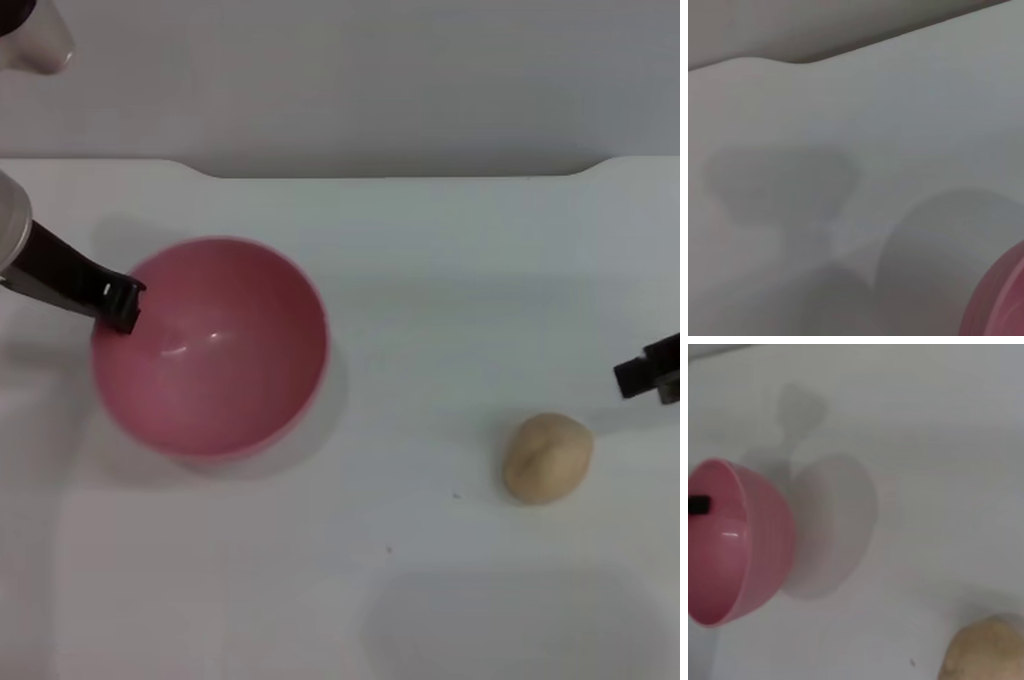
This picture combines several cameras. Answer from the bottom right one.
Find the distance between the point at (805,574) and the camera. 0.408 meters.
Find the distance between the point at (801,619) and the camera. 0.396 meters.
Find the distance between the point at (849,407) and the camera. 0.438 meters.
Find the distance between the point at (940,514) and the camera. 0.336 meters.
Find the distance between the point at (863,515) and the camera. 0.385 meters.
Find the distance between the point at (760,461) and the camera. 0.509 meters.
